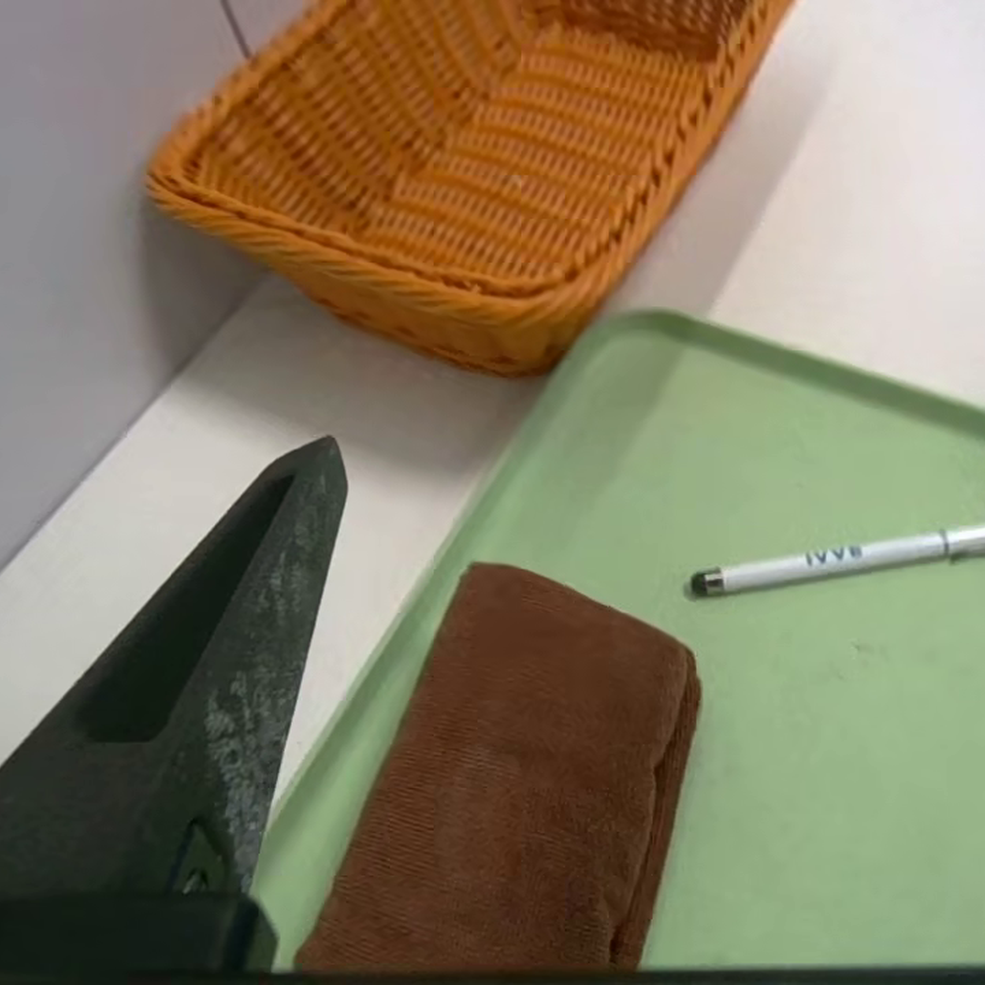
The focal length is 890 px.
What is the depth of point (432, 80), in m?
0.445
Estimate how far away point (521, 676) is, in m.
0.244
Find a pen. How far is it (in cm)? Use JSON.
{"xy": [965, 542], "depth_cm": 31.7}
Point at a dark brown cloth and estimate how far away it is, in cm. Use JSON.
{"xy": [502, 866], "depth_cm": 22.1}
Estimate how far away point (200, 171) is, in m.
0.350
